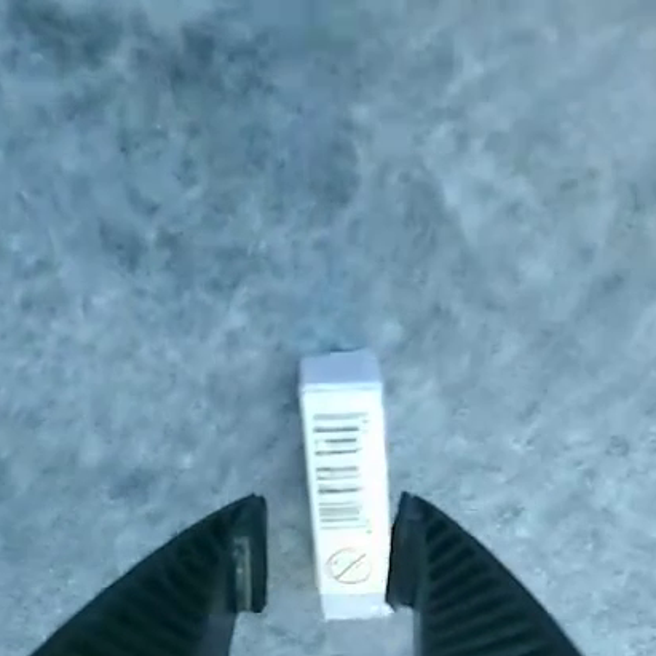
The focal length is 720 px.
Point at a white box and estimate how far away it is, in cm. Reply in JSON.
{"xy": [340, 455], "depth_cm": 13.7}
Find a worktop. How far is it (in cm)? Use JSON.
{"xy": [34, 240], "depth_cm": 13.6}
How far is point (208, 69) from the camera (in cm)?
12.5
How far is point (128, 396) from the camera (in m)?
0.150
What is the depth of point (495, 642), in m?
0.093
